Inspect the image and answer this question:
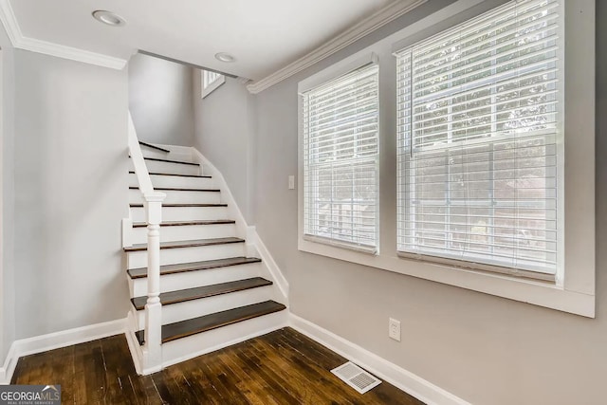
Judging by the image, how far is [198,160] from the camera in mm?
4340

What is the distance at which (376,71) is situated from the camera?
1981 millimetres

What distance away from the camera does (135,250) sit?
253 centimetres

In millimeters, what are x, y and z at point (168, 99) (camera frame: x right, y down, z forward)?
(-1928, -1475, 4457)

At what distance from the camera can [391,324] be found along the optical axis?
1.92 meters

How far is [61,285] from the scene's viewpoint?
7.80 ft

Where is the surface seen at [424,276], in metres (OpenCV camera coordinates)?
(0.67, 0.41, 1.72)

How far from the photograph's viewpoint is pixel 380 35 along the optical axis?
1.96m

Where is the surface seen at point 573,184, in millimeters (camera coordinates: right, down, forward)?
(1048, -70, 1214)

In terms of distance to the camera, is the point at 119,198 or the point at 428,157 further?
the point at 119,198

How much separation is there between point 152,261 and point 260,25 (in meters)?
1.66

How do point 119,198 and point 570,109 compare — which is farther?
point 119,198

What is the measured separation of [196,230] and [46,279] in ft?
3.92

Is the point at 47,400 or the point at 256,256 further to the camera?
the point at 256,256

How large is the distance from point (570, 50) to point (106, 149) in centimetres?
298

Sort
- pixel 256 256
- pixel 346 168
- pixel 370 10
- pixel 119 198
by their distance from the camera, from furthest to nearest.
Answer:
pixel 256 256 → pixel 119 198 → pixel 346 168 → pixel 370 10

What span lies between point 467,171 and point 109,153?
2.63 meters

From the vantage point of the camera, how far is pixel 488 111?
145 centimetres

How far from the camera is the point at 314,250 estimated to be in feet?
8.14

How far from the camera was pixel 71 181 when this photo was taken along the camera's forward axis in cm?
242

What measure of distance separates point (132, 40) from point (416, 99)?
1.99m

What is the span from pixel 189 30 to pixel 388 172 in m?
1.60

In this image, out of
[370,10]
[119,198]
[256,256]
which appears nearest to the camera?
[370,10]
